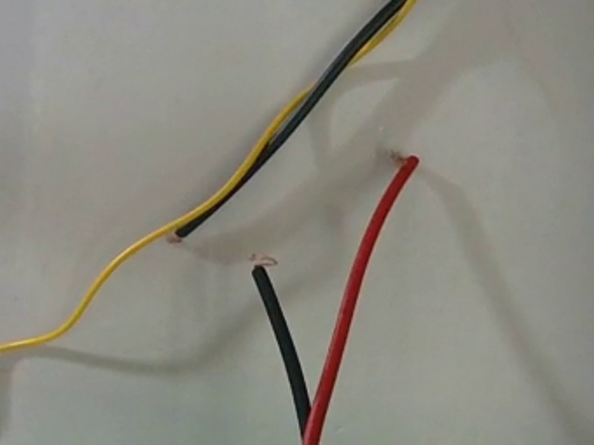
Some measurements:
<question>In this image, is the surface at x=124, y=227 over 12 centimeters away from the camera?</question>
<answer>Yes.</answer>
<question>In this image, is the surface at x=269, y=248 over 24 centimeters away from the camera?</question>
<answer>No.</answer>
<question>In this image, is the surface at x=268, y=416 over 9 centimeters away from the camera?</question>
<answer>Yes.</answer>
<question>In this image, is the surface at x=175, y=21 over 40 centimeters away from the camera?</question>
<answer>No.</answer>
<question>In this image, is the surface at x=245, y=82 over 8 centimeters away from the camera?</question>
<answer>Yes.</answer>
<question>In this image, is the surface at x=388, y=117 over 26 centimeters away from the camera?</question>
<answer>No.</answer>
